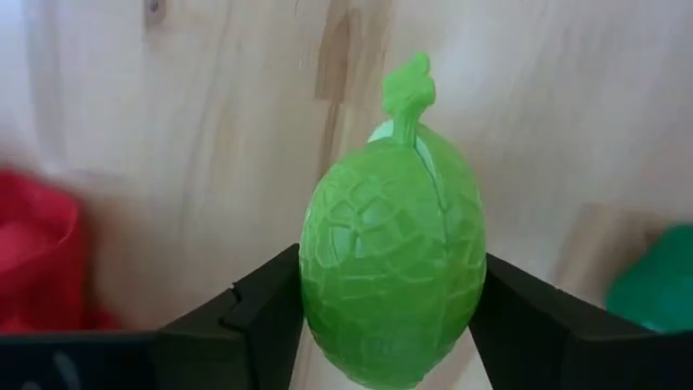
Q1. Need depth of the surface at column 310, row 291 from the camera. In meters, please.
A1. In this image, the depth of the surface at column 310, row 291 is roughly 0.083 m.

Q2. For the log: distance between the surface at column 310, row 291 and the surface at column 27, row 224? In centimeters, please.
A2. The segment joining the surface at column 310, row 291 and the surface at column 27, row 224 has a length of 16.1 cm.

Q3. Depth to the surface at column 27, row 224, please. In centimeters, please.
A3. The camera is separated from the surface at column 27, row 224 by 16.2 cm.

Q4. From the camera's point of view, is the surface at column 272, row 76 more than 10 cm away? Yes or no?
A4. Yes

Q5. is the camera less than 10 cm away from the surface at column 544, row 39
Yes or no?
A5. No

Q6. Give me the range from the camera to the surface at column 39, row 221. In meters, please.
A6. The estimated depth of the surface at column 39, row 221 from the camera is 0.164 m.

